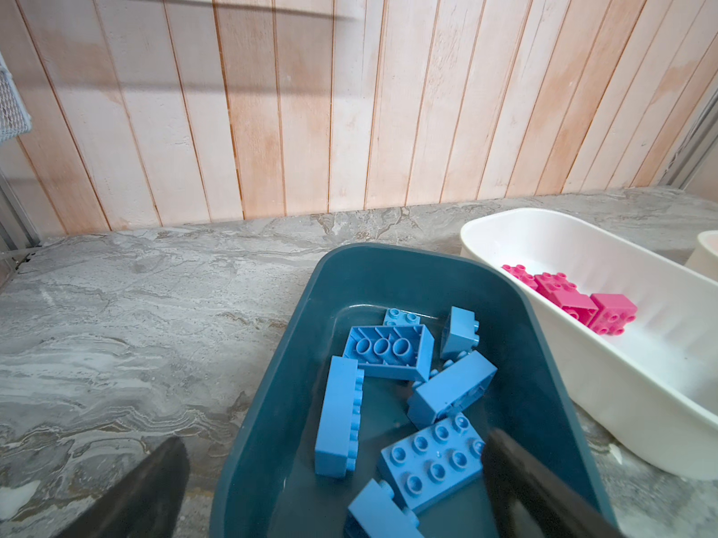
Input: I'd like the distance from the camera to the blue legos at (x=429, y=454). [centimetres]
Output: It's about 18.5cm away.
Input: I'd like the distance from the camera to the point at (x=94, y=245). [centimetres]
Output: It's about 34.8cm away.
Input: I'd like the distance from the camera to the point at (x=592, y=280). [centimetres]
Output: It's about 35.0cm away.
